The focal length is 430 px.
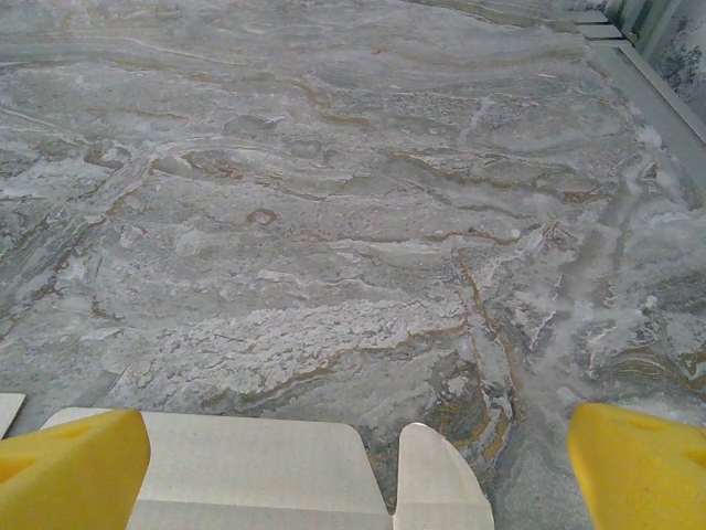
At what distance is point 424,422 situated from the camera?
153 millimetres

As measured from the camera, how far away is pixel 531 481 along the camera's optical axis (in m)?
0.141

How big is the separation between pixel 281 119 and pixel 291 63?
68mm

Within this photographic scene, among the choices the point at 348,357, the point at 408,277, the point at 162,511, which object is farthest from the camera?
the point at 408,277

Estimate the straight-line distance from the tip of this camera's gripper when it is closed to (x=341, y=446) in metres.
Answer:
0.060

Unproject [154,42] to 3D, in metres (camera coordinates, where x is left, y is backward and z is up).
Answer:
(0.151, -0.324, 0.169)

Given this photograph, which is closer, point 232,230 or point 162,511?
point 162,511

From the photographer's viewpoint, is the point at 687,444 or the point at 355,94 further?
the point at 355,94

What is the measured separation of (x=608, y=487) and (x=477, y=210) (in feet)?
0.504

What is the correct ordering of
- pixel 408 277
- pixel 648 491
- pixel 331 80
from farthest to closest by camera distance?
pixel 331 80 > pixel 408 277 > pixel 648 491

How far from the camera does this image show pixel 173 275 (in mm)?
191

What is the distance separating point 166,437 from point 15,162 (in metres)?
0.192

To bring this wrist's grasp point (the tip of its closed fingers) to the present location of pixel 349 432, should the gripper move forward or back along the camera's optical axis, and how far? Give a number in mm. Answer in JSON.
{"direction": "forward", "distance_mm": 57}

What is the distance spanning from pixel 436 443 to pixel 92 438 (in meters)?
0.106

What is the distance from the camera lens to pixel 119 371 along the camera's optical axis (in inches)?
6.43

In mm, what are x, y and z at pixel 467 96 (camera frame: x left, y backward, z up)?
(-74, -281, 111)

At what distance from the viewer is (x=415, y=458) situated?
0.467 feet

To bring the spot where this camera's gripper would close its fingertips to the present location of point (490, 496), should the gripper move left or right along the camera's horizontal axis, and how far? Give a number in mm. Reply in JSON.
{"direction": "right", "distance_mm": 43}

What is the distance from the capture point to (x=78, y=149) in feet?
0.803

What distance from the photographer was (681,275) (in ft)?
0.635

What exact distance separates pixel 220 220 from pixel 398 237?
0.088 m

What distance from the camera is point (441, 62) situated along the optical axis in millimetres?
308

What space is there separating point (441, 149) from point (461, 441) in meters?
0.161

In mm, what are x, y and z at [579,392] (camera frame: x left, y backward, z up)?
(-84, -160, -47)

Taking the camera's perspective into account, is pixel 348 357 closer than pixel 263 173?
Yes

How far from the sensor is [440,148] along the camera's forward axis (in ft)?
0.812

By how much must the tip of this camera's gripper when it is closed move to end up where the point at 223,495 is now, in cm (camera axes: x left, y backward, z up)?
(4.3, -4.4, -3.8)
